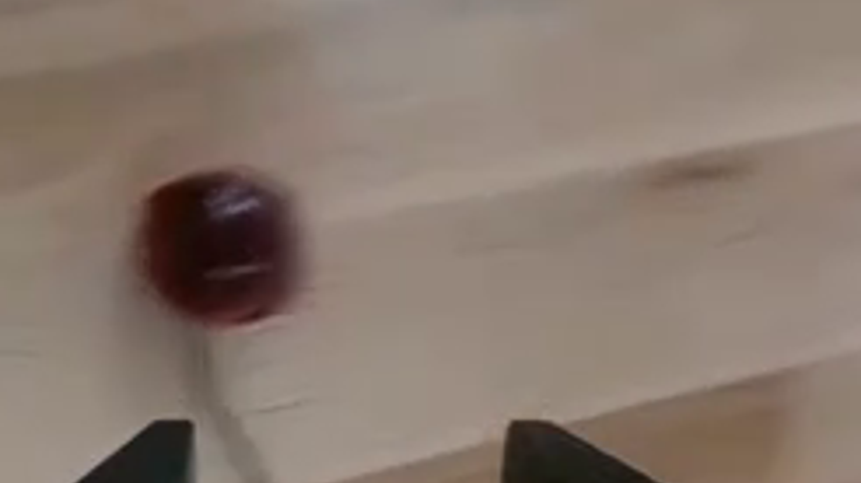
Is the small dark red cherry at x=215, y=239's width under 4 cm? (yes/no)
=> yes
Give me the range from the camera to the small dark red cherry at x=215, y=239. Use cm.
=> about 14.1 cm
